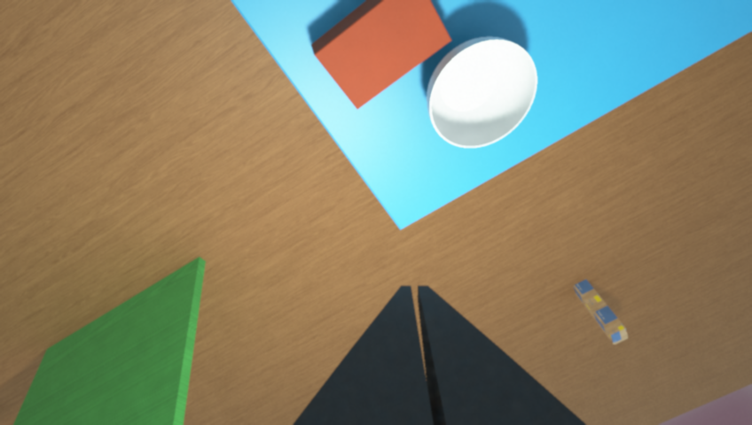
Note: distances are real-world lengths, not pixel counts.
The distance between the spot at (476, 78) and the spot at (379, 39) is 13.7cm.
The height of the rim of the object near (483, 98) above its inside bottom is 4.3cm.
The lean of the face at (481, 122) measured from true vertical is 42°.
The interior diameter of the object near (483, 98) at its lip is 11.8cm.
